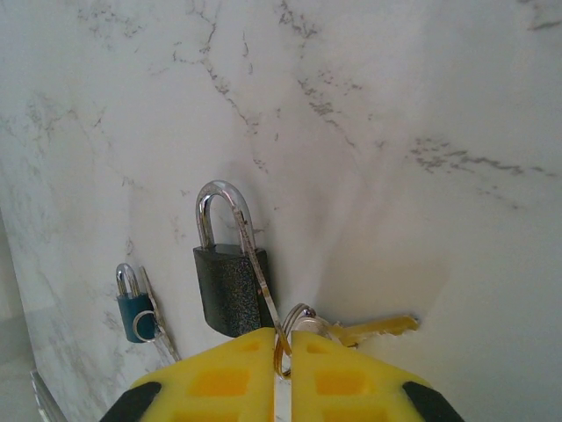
how much up/down does the arm need to go, in the gripper's own frame, to face the black padlock at pixel (226, 289) straight on
5 millimetres up

If the gripper were to line up with the black padlock at pixel (226, 289), would it shift left or right?
Left

Along the direction of approach, how far does the black padlock at pixel (226, 289) lie ahead of the tips?
Approx. 19 millimetres

